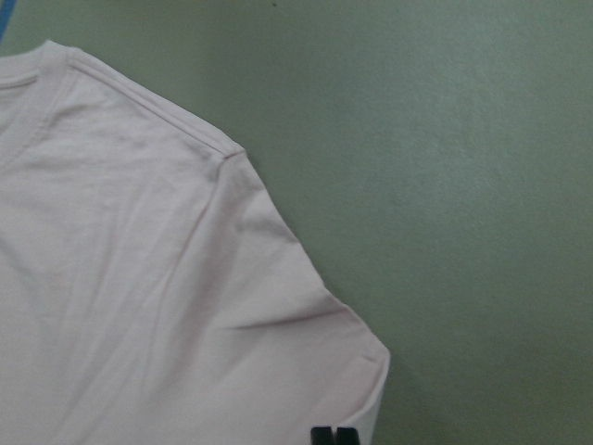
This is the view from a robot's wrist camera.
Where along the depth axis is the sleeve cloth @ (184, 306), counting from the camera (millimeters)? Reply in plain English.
Relative to the camera, the sleeve cloth @ (184, 306) sits at a depth of 226 millimeters.

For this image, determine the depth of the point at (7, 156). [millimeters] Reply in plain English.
Measured from the camera, the point at (7, 156) is 263 millimeters away.

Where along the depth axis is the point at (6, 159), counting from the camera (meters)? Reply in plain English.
Seen from the camera, the point at (6, 159) lies at a depth of 0.262 meters.

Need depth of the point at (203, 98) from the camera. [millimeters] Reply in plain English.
From where the picture was taken, the point at (203, 98) is about 259 millimeters away.

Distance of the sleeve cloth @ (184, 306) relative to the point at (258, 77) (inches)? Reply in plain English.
Straight-line distance, the point at (258, 77) to the sleeve cloth @ (184, 306): 5.5 inches.

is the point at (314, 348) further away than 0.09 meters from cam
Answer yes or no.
Yes

